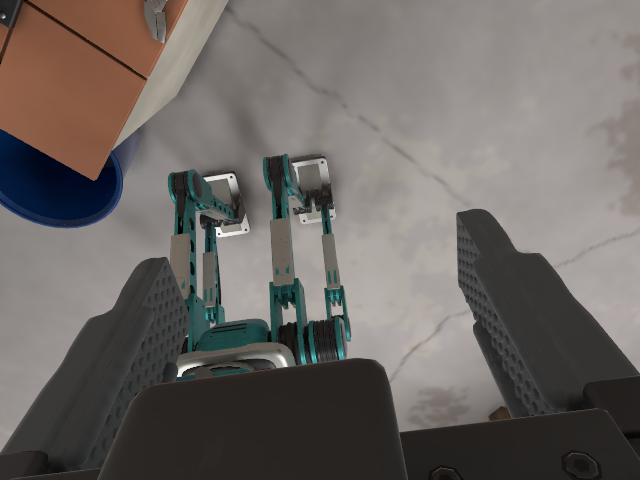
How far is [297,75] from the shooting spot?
4.186ft

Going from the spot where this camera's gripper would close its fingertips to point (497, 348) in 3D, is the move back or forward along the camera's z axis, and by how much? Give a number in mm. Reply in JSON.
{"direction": "back", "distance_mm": 37}

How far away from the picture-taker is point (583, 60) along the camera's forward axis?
1.265m

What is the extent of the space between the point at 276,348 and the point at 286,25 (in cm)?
86.5

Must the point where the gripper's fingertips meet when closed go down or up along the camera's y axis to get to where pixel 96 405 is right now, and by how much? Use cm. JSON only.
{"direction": "down", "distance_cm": 2.6}

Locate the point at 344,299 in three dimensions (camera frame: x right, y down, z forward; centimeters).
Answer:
(6.4, 15.4, 120.4)

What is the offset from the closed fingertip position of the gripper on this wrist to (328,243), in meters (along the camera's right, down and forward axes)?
(0.025, 0.000, 1.117)

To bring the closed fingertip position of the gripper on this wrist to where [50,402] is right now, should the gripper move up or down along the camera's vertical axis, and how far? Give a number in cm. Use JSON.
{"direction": "down", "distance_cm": 2.6}

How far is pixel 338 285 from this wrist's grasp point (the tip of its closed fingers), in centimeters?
106.7

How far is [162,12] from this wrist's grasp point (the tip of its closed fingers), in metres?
0.626

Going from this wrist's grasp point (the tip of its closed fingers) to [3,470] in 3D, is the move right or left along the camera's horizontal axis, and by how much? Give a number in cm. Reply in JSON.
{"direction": "left", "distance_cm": 5.7}

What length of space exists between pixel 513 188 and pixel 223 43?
37.71 inches

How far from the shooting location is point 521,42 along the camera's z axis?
1.241 m

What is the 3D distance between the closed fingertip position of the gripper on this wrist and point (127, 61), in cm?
66.3

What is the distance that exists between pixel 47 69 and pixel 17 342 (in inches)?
55.78

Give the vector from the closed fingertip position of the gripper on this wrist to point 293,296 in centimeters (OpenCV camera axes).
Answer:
(-4.8, 9.5, 70.7)

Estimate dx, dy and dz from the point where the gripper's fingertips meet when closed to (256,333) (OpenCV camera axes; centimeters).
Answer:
(-10.8, 15.2, 64.5)

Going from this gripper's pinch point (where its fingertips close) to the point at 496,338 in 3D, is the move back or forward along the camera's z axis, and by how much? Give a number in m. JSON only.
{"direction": "back", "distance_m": 0.035}

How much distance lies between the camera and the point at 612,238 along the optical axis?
1541 mm

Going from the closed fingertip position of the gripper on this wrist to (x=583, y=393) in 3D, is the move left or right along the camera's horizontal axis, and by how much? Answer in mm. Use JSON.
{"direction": "right", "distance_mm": 48}
